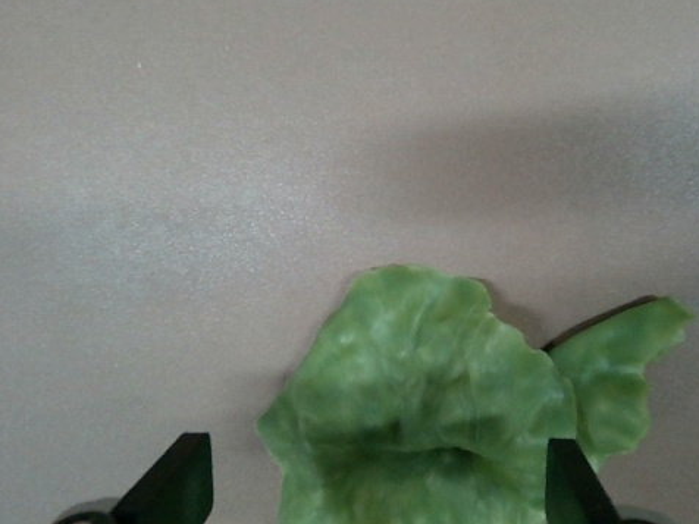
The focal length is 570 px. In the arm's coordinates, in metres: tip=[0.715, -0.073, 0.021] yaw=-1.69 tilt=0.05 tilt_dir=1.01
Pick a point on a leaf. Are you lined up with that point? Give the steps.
Leaf: at (426, 449)
Spot straight below the gripper: (383, 452)
Error right in the picture ≈ 0.014 m
Error up in the picture ≈ 0.000 m
Picture right, in the arm's axes = (cos(yaw), sin(yaw)) = (cos(-1.69), sin(-1.69)) = (-0.119, -0.993)
Picture up, in the arm's axes = (-sin(yaw), cos(yaw)) = (0.993, -0.119)
Move = error right · picture right + error up · picture up = 0.014 · (-0.119, -0.993) + 0.000 · (0.993, -0.119) = (-0.002, -0.014) m
Target = tip + move = (0.715, -0.073) + (-0.002, -0.014) = (0.713, -0.087) m
Distance to move = √((-0.002)² + (-0.014)²) = 0.014 m
Lined up (within 0.02 m)? 0.014 < 0.02, so yes
